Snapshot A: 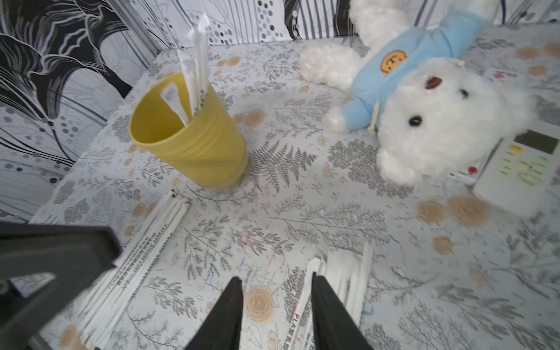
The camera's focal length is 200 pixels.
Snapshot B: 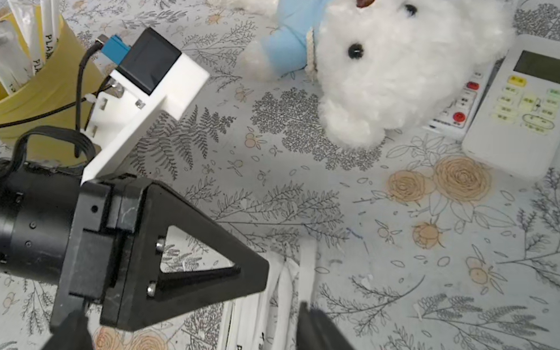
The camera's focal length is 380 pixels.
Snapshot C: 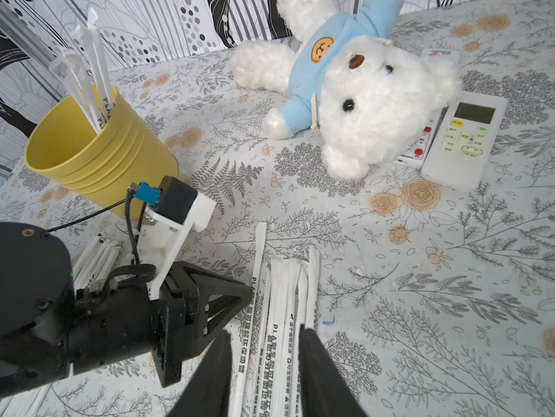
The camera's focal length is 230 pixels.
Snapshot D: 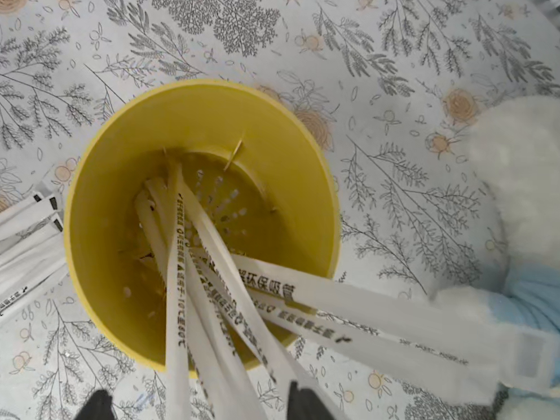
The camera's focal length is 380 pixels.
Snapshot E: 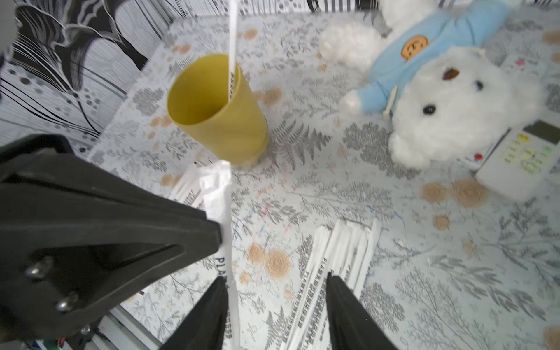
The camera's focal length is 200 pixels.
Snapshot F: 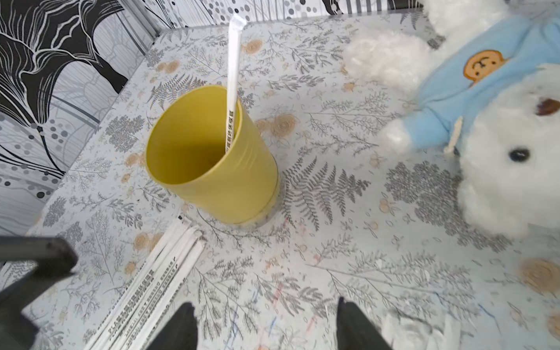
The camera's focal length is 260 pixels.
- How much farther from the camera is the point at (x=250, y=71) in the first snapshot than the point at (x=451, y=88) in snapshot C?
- 24.8 centimeters
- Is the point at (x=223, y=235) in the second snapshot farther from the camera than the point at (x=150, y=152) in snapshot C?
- no
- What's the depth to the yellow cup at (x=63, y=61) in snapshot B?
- 27.3 centimeters
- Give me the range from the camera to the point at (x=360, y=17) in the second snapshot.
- 29.9 centimeters
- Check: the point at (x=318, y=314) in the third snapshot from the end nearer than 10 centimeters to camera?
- no
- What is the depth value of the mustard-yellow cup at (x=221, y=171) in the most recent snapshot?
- 24.0 centimeters
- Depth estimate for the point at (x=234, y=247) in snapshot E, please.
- 33.8 centimeters
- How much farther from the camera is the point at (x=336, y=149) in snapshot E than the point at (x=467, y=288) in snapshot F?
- 7.6 centimeters
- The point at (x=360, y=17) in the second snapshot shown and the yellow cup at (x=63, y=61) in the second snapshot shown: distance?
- 23.8 centimeters
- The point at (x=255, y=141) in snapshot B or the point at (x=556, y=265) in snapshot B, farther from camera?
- the point at (x=255, y=141) in snapshot B
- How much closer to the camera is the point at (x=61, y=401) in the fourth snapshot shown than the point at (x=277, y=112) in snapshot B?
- 13.2 centimeters
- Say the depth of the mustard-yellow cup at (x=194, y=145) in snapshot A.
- 23.4 centimeters
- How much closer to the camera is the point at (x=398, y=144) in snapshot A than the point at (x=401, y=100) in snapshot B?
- 7.2 centimeters
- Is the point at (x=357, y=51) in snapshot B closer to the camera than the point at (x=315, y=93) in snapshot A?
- yes
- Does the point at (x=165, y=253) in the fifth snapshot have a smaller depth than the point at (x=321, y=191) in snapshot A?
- yes
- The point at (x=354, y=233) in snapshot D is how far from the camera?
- 33.7 centimeters
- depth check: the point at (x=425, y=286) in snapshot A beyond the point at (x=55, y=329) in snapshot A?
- no
